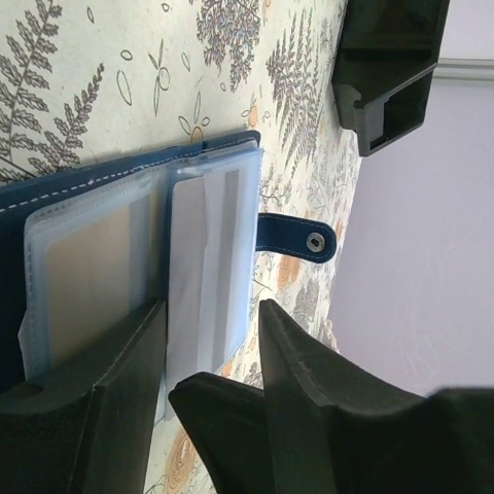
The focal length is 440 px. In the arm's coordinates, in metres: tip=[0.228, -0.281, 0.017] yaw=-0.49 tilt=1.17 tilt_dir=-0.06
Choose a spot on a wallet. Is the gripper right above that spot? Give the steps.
Wallet: at (75, 244)
Going straight down, the gripper lands at: (176, 297)
Error right in the picture ≈ -0.041 m
Error up in the picture ≈ 0.038 m
Picture right, in the arm's axes = (cos(yaw), sin(yaw)) = (cos(-0.49), sin(-0.49)) = (0.882, -0.471)
Picture up, in the arm's axes = (-sin(yaw), cos(yaw)) = (0.471, 0.882)
Move = error right × picture right + error up × picture up = -0.041 × (0.882, -0.471) + 0.038 × (0.471, 0.882) = (-0.018, 0.053) m
New position = tip + move = (0.228, -0.281) + (-0.018, 0.053) = (0.210, -0.228) m
Length of the move = √((-0.018)² + 0.053²) = 0.056 m
Lined up (within 0.02 m)? 0.056 ≥ 0.02, so no
